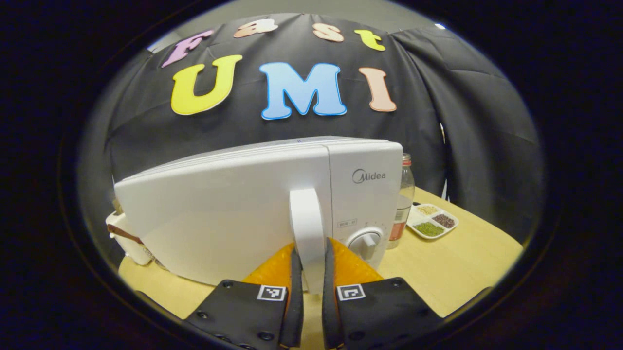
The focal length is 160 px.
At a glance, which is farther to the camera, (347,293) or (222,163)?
(222,163)

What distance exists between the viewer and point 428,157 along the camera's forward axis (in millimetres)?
723

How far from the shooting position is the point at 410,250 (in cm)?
28.0

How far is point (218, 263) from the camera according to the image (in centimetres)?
14.7

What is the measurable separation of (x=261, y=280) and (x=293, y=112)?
0.628 meters

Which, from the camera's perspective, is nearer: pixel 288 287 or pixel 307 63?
pixel 288 287

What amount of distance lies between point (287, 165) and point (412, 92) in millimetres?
1016

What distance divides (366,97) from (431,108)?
468 mm

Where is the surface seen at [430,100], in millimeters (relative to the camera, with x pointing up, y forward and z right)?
(549, 628, 741)

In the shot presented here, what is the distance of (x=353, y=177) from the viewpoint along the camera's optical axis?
13.5 cm

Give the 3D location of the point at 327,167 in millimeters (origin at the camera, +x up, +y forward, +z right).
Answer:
(10, 130, 14)

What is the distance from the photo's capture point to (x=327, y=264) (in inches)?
3.82

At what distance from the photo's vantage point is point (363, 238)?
6.10 inches

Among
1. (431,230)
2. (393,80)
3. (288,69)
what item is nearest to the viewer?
(431,230)

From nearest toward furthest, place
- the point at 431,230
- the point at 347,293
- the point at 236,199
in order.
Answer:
the point at 347,293
the point at 236,199
the point at 431,230

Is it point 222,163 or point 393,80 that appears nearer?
point 222,163

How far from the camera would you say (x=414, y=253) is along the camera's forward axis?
26.3 cm

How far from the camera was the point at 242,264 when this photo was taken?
0.492ft

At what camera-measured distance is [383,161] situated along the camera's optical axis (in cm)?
13.5

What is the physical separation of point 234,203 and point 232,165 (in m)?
0.041

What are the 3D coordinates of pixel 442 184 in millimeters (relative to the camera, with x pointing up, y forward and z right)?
(-45, 744, 863)

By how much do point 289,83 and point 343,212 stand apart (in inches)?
24.97

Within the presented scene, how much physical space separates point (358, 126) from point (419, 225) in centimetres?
53.0
